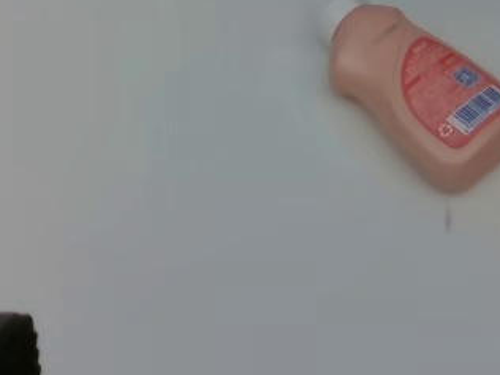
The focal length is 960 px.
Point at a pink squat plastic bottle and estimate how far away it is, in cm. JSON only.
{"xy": [445, 108], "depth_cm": 41.1}
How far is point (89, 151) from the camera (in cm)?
43.8
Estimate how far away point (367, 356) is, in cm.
37.9
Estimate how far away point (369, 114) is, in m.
0.448
